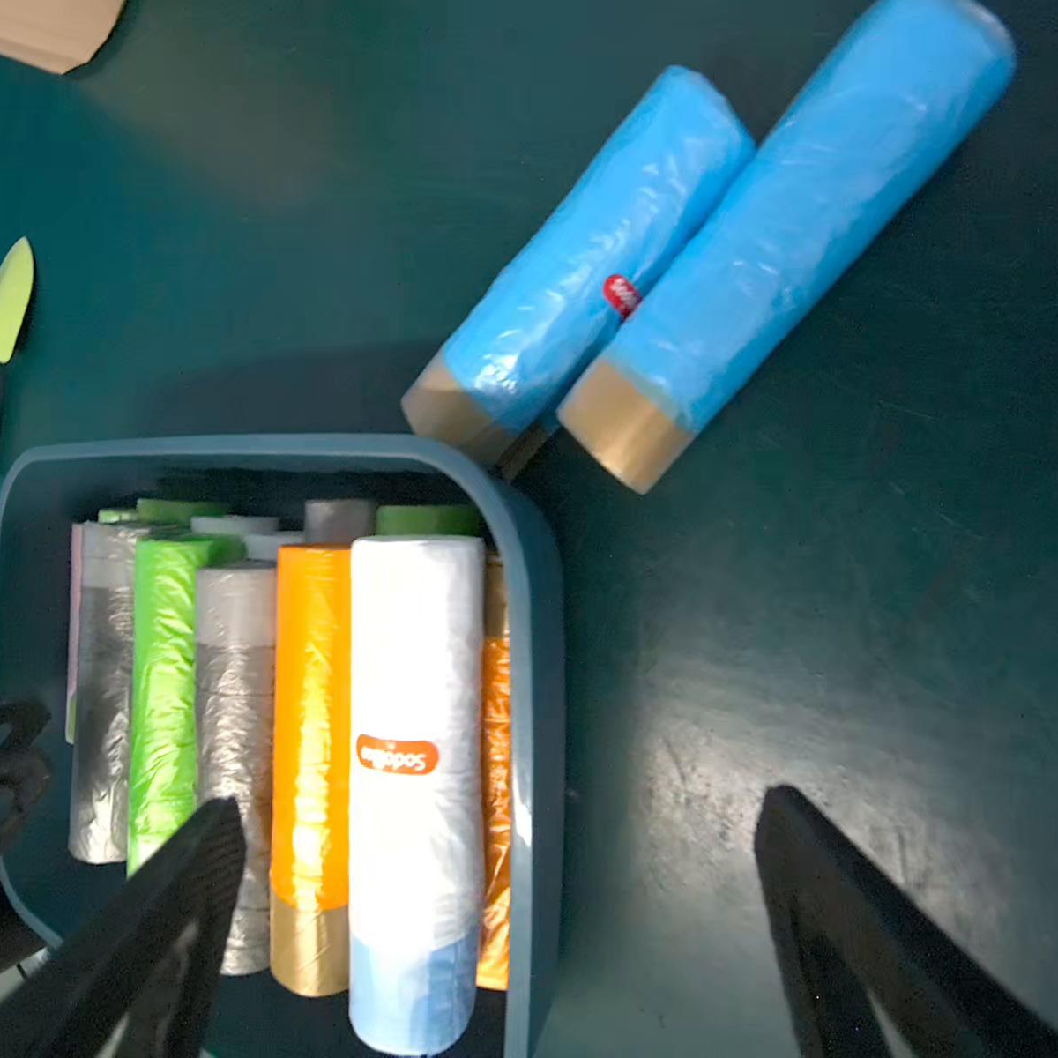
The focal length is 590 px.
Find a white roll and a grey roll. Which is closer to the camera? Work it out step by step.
White roll: pixel (236, 523), depth ≈ 30.0 cm
Grey roll: pixel (336, 519), depth ≈ 26.1 cm
Depths: 26.1 < 30.0
Answer: grey roll
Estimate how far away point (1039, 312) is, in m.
0.18
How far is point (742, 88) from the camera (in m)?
0.22
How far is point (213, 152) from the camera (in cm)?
37.2
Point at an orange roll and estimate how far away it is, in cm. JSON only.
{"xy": [495, 655], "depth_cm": 20.1}
